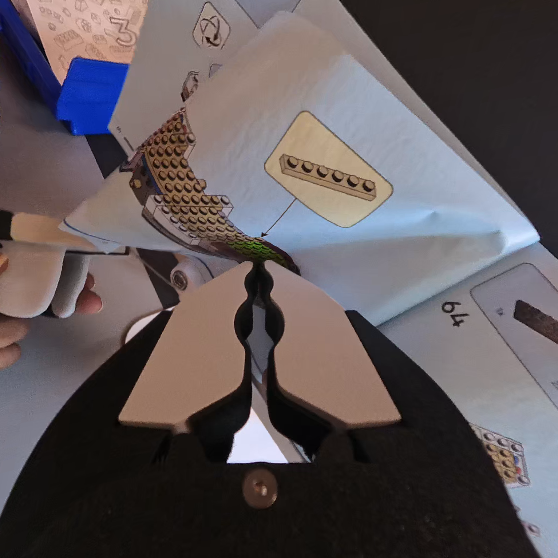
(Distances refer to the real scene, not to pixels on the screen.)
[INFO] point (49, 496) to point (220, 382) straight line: 4 centimetres
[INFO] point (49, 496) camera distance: 5 centimetres
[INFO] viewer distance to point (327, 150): 10 centimetres
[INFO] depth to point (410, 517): 5 centimetres
